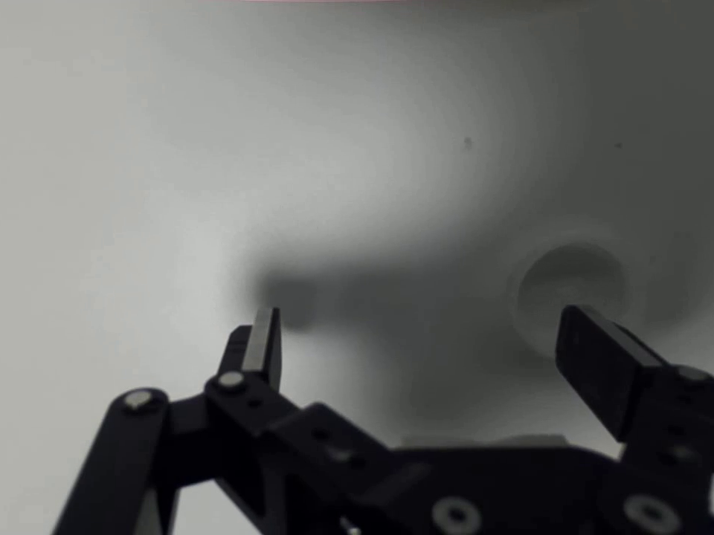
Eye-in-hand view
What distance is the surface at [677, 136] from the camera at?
161 millimetres.
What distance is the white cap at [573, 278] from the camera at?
171 millimetres.
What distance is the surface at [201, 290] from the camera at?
173 millimetres.
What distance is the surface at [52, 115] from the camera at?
160 millimetres.
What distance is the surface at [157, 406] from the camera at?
104 millimetres.
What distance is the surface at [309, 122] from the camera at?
160 millimetres.
